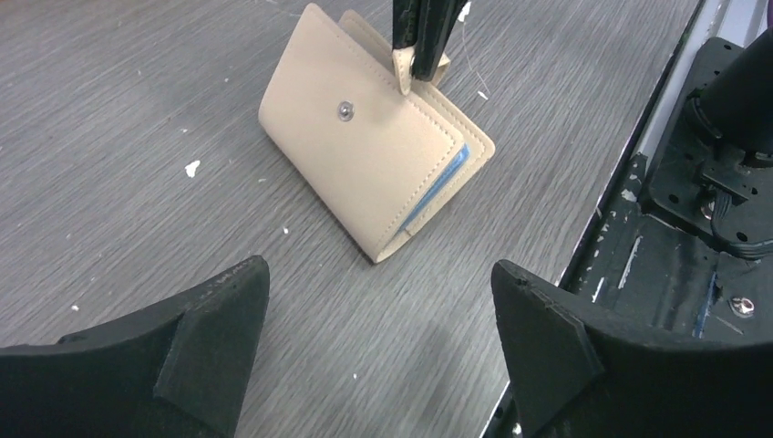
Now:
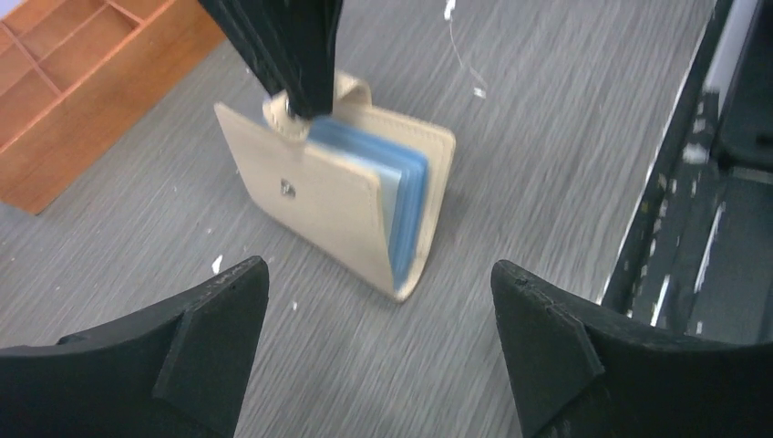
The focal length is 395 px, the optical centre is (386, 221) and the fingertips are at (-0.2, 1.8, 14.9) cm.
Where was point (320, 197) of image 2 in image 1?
[381, 136]
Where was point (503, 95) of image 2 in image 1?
[502, 104]
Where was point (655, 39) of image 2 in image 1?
[613, 105]
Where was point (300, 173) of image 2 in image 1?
[377, 108]
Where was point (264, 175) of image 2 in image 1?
[319, 90]
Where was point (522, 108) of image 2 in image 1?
[516, 120]
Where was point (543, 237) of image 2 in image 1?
[521, 226]
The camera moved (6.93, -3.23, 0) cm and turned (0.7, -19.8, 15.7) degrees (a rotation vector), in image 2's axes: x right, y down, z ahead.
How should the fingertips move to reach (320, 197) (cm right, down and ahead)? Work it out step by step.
Match in image 1: (381, 136)
Lens distortion: small
Without the rotation = (381, 136) rotated by (-0.7, 19.8, -15.7) degrees = (497, 123)
Disparity in x = 497 − 320 = 177 px
Pixels from centre = 497 − 386 = 111 px
Depth = (focal length × move right − pixels from centre × move ahead) ÷ disparity = (395 × 6.93 − 111 × 0) ÷ 177 = (2737.35 − 0) ÷ 177 = 2737.35 ÷ 177 = 15.5 cm
Right of the camera = (x − centre x) × depth ÷ focal length = (320 − 386) × 15.5 ÷ 395 = -2.6 cm
Down from the camera = (y − centre y) × depth ÷ focal length = (197 − 221) × 15.5 ÷ 395 = -0.9 cm
From the fingertips = (right, down, depth) − fingertips = (-2.6, -0.9, 15.5) − (-0.2, 1.8, 14.9) = (-2.4, -2.7, 0.6) cm
If I closed now, would that point be between the fingertips? no
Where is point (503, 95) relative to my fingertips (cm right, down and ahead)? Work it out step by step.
Match in image 1: (502, 104)
Lens distortion: small
Without the rotation = (502, 104) rotated by (-0.7, 19.8, -15.7) degrees = (626, 38)
Disparity in x = 626 − 503 = 123 px
Pixels from centre = 626 − 386 = 240 px
Depth = (focal length × move right − pixels from centre × move ahead) ÷ disparity = (395 × 6.93 − 240 × 0) ÷ 123 = (2737.35 − 0) ÷ 123 = 2737.35 ÷ 123 = 22.3 cm
Right of the camera = (x − centre x) × depth ÷ focal length = (503 − 386) × 22.3 ÷ 395 = 6.6 cm
Down from the camera = (y − centre y) × depth ÷ focal length = (95 − 221) × 22.3 ÷ 395 = -7.1 cm
From the fingertips = (right, down, depth) − fingertips = (6.6, -7.1, 22.3) − (-0.2, 1.8, 14.9) = (6.8, -8.9, 7.4) cm
If I closed now, would that point be between the fingertips? no
